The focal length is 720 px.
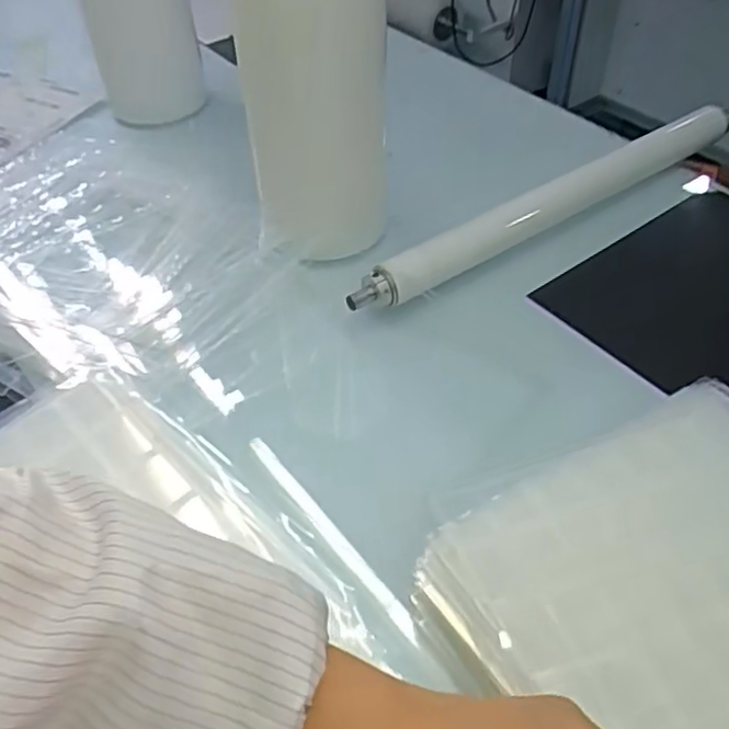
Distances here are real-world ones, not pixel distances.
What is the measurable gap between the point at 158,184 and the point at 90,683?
0.664 meters

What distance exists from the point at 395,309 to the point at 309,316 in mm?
84

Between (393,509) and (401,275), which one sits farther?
(401,275)

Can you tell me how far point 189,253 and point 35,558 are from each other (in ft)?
1.655

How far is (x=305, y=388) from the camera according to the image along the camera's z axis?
0.619 metres

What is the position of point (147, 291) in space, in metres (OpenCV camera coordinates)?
(-0.210, -0.071, 0.691)

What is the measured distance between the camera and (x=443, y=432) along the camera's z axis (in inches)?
23.71

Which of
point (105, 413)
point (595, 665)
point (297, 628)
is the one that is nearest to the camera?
point (297, 628)

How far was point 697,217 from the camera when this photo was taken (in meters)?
0.815

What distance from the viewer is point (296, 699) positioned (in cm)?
24.2

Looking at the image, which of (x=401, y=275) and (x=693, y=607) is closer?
(x=693, y=607)

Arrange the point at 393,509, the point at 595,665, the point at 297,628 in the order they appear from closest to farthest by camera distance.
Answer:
the point at 297,628 < the point at 595,665 < the point at 393,509

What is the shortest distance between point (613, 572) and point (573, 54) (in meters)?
2.491

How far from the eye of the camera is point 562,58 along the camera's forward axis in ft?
8.452

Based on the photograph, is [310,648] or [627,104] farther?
[627,104]

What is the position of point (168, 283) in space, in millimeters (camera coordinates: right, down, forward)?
(-193, -80, 701)

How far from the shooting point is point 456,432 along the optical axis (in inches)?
23.66

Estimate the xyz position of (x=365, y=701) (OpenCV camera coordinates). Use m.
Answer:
(0.000, 0.128, 0.271)

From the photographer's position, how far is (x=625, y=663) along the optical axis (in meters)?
0.370

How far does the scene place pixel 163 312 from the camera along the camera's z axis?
2.178ft

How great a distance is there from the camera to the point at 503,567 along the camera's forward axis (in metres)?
0.410

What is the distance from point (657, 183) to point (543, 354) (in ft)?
1.079

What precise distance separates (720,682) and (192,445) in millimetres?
347
